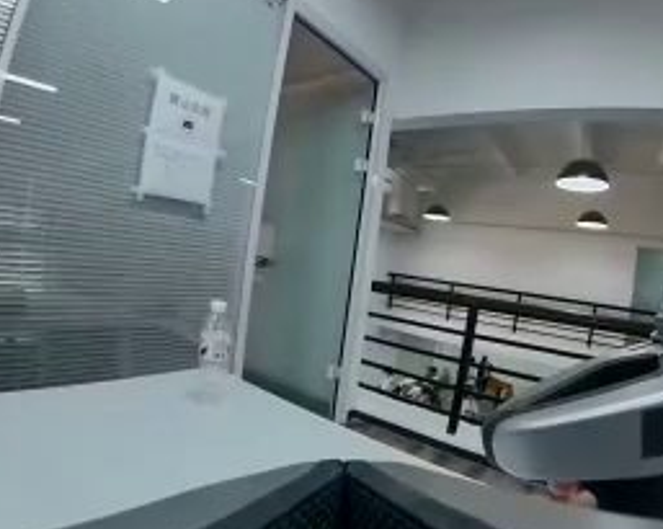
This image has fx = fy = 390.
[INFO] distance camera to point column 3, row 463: 43 cm
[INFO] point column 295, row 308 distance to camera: 230 cm
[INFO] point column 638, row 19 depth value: 164 cm
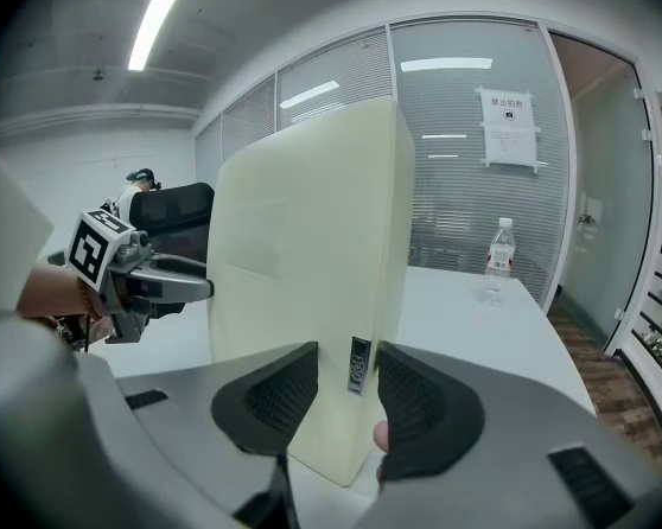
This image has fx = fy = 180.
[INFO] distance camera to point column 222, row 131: 185 cm
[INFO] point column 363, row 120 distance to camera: 9 cm
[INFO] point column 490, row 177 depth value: 72 cm
